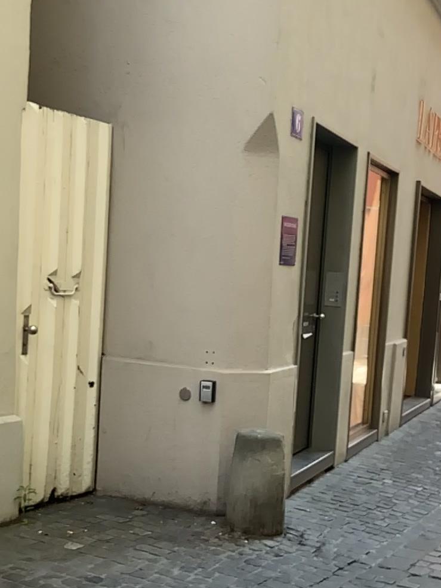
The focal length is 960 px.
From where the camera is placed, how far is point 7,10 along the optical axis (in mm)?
4834

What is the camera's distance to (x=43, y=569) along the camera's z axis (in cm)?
423

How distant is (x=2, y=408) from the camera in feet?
16.2

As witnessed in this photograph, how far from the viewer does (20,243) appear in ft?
16.5
